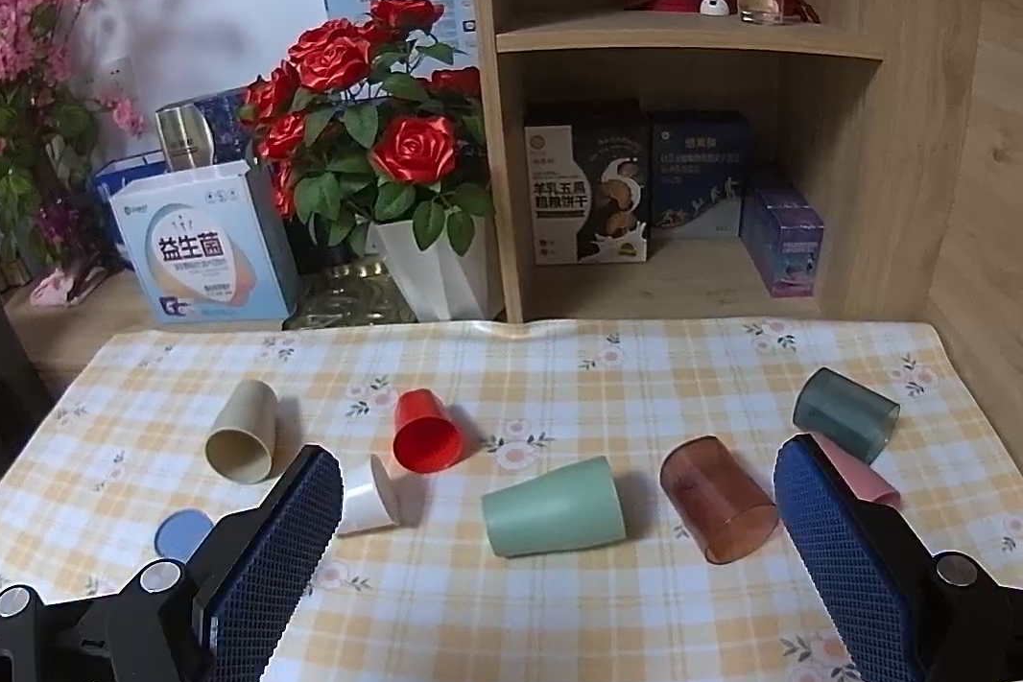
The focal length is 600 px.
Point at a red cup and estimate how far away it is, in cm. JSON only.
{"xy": [426, 444], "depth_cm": 55.4}
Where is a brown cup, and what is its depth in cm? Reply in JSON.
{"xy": [730, 518], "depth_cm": 40.4}
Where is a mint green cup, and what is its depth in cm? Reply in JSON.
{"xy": [564, 508], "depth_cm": 43.3}
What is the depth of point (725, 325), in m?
0.717
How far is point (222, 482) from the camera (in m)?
0.528
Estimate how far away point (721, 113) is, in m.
0.889
